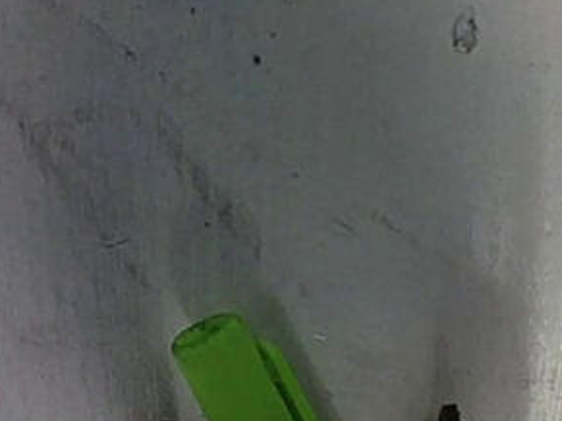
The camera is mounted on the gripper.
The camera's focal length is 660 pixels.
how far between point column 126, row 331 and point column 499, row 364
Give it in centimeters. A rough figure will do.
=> around 6 cm
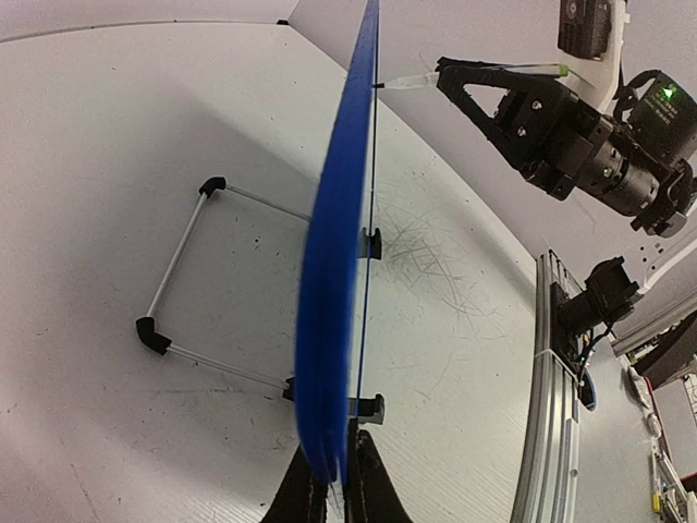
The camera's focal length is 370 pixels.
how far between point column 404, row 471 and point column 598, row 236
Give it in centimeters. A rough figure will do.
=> around 64 cm
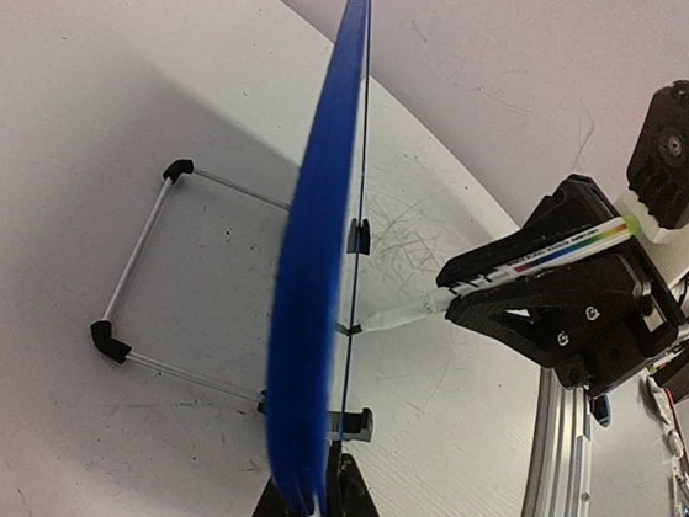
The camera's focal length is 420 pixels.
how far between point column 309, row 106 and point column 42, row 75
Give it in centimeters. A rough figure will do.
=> around 30 cm
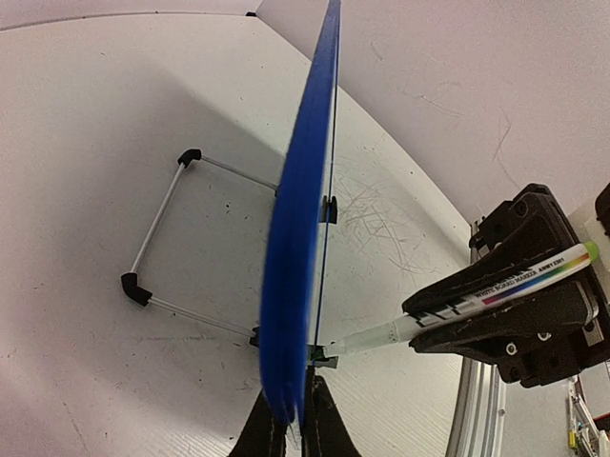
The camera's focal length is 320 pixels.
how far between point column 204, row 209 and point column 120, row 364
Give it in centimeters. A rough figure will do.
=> around 15 cm
